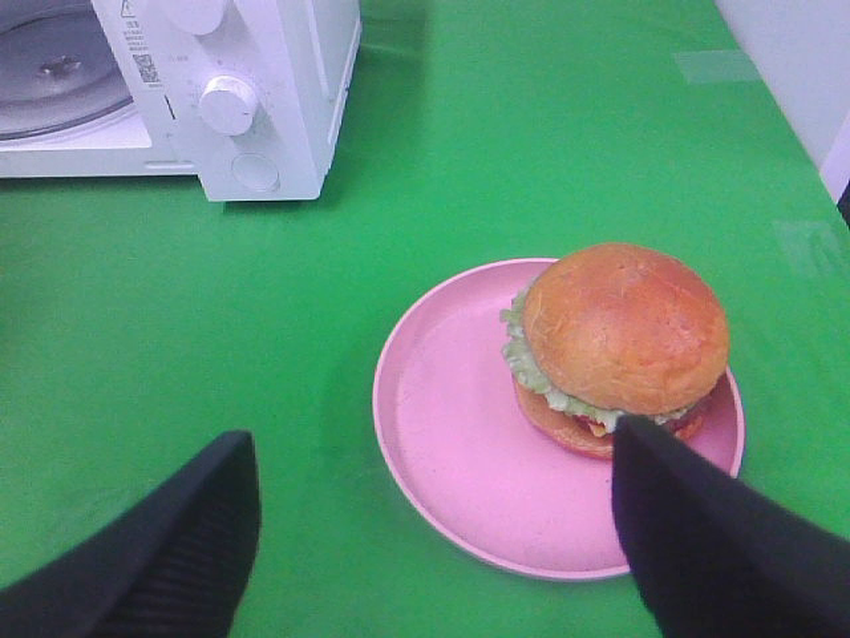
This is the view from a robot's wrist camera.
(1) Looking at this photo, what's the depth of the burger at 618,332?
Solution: 332 mm.
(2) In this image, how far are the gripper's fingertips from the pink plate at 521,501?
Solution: 271 mm.
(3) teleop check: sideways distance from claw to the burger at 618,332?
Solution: 100 mm right.
